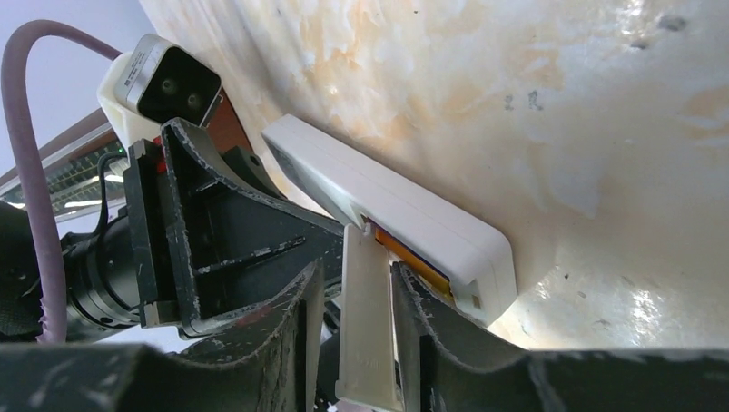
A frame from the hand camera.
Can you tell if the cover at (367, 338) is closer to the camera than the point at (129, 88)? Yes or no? yes
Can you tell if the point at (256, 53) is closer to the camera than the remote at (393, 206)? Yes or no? no
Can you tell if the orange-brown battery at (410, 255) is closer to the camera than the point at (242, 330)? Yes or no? no
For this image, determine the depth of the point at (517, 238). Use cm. It's about 11.2 cm away.
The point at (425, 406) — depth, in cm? Approximately 7.7 cm.
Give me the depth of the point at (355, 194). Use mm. Roughly 145 mm from the viewpoint.
